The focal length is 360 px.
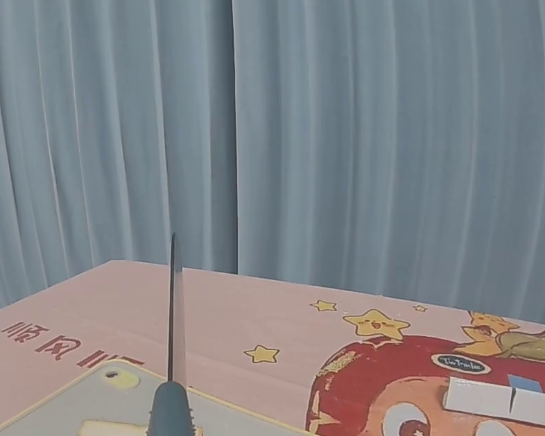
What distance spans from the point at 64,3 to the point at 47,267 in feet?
3.929

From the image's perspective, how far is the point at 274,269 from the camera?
113.6cm

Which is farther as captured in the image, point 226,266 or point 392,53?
point 226,266

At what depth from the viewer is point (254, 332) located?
41.7 cm

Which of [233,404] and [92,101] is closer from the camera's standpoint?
[233,404]

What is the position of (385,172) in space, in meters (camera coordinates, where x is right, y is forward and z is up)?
(0.299, 0.985, 0.123)

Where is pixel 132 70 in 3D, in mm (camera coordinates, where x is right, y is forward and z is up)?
(-454, 1179, 531)

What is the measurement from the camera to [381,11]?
3.013ft

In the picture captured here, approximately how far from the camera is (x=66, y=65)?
128.4 centimetres

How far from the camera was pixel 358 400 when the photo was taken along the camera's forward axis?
0.297 metres

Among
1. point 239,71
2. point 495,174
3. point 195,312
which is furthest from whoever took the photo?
point 239,71

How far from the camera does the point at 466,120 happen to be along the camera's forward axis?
0.902m

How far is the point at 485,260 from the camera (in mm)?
936

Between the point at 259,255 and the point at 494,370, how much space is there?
32.21 inches

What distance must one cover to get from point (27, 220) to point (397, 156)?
1609 mm

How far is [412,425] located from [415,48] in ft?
3.008

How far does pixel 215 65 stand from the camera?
105.8 centimetres
